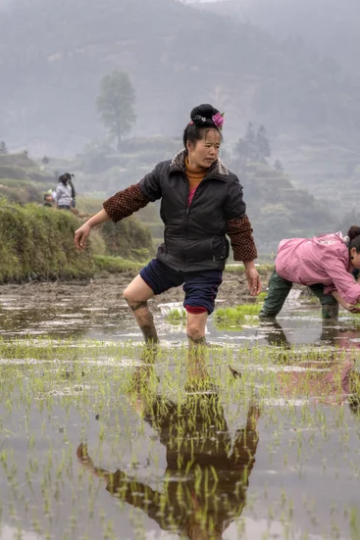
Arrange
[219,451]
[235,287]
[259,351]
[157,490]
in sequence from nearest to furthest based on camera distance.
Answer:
[157,490], [219,451], [259,351], [235,287]

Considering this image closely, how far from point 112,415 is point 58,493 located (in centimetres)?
144

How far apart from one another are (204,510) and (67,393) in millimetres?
2359

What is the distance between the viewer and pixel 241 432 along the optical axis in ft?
13.9

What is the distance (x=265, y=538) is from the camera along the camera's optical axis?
270cm

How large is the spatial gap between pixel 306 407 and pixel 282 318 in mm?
6919

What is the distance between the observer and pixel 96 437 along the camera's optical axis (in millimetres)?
4088

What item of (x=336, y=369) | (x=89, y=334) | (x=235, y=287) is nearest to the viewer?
(x=336, y=369)

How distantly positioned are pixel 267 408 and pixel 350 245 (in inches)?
209

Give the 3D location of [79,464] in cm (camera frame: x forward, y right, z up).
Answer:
(358, -38, -74)

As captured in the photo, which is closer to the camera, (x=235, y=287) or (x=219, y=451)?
(x=219, y=451)

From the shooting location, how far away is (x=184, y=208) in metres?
7.03

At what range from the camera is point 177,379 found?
5791 mm

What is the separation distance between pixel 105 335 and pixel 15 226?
11.1 m

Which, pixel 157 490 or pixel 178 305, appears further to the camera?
pixel 178 305

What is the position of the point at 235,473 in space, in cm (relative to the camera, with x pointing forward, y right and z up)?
(349, 21, -76)

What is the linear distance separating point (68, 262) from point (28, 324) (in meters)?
12.2

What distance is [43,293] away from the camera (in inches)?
667

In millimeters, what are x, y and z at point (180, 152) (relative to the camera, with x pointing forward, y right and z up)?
(7113, 0, 893)

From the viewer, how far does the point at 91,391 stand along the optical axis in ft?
17.4

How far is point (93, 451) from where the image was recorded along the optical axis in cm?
380

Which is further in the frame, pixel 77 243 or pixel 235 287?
pixel 235 287

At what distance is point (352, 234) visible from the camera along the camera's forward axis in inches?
397
